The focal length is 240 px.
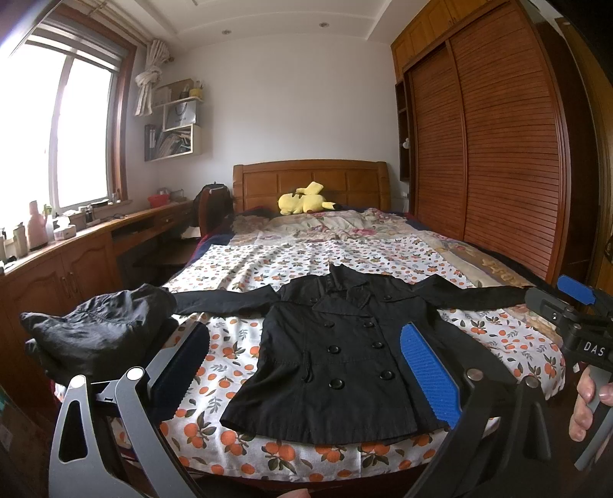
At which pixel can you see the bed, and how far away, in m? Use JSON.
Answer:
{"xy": [345, 253], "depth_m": 1.118}

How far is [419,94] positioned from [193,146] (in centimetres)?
204.4

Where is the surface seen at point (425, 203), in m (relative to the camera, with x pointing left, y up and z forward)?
(-0.952, 0.436, 1.678)

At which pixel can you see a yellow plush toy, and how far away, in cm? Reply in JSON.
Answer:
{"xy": [306, 199], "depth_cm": 196.2}

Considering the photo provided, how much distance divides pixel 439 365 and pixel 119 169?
2246 millimetres

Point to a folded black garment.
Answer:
[104, 330]

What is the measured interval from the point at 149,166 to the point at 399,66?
2764 millimetres

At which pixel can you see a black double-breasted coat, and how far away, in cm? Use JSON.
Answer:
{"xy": [338, 344], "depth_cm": 49.0}

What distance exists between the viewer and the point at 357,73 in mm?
1847

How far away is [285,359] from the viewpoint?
1.484 ft

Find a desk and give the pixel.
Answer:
(76, 246)

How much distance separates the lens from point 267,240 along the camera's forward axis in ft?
4.75

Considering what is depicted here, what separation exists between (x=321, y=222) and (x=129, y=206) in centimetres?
167.3

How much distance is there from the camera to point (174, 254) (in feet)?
4.69

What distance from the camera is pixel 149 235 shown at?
1404 mm

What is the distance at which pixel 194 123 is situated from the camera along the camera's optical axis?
1.77 meters

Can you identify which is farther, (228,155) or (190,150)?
(228,155)

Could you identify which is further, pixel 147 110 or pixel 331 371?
pixel 147 110

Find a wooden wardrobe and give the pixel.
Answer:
(497, 153)

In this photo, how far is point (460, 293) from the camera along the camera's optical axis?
0.62 meters

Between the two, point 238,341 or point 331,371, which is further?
point 238,341

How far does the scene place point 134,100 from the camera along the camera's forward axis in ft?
4.40

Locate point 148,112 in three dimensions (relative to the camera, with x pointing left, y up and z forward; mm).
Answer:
(1371, 1272, 1425)
